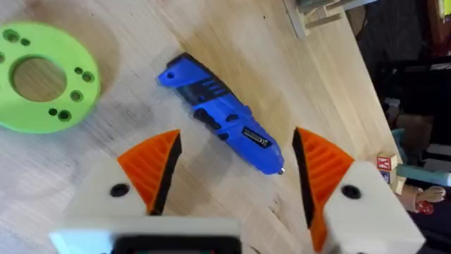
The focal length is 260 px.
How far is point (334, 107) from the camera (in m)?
0.48
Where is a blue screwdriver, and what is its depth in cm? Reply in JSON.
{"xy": [222, 116], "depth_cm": 28.5}
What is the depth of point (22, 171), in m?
0.22
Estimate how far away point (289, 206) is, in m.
0.42
